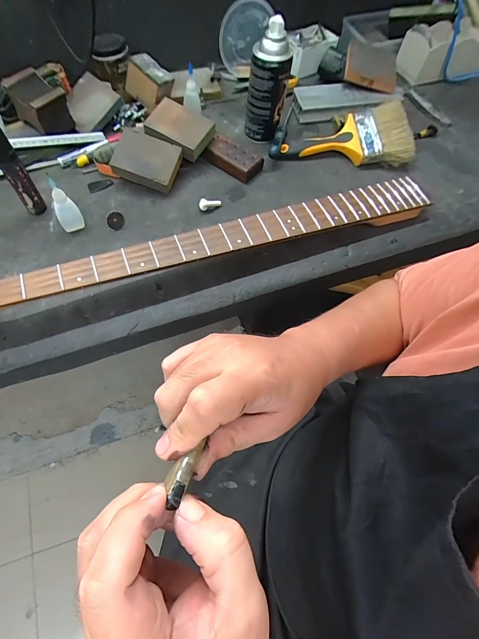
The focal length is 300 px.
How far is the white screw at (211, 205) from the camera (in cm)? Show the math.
Endpoints: (198, 204), (221, 206)
Physical size ≈ 3.7 cm
Apparent size = √((221 - 198)² + (206 - 204)²) = 23 px
Depth = focal length · physical size / apparent size = 300 · 3.7 / 23 = 48.3 cm
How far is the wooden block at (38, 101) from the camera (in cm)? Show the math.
Endpoints: (26, 67), (61, 133)
Physical size ≈ 13.6 cm
Apparent size = √((61 - 26)² + (133 - 67)²) = 75 px
Depth = focal length · physical size / apparent size = 300 · 13.6 / 75 = 54.4 cm
